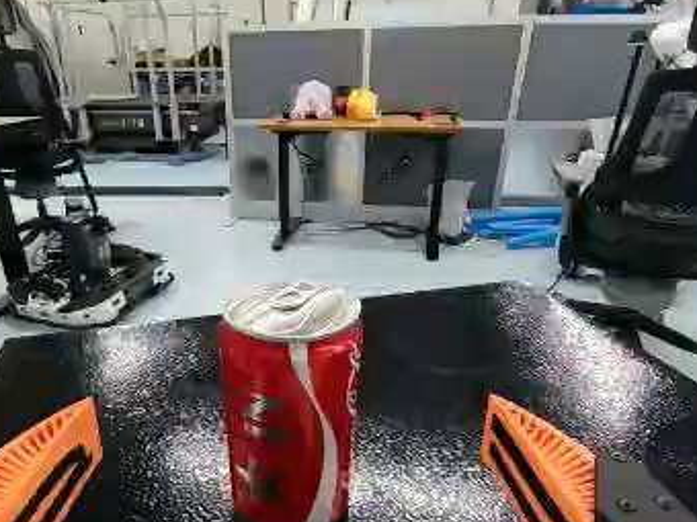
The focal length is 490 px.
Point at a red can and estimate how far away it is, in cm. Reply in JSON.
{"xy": [292, 338], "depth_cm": 17.5}
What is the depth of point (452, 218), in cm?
295.6
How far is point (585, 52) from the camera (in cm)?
268.7
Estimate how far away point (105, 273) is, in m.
2.143
